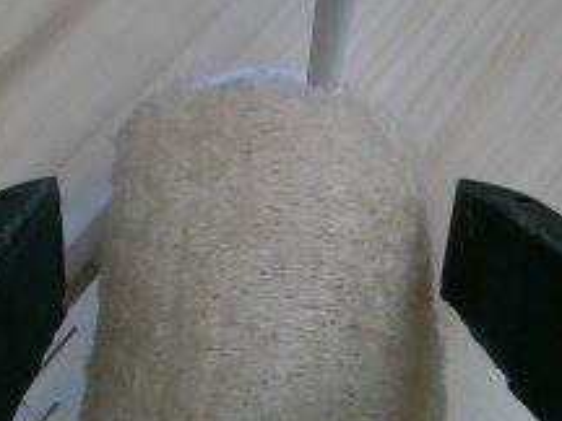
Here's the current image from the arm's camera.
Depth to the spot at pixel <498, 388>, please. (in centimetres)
14 cm.
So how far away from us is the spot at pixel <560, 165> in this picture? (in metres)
0.16 m.
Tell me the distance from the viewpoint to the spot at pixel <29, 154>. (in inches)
6 in.
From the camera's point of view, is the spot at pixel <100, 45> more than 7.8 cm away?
Yes.
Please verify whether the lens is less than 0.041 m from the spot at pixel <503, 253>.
No.
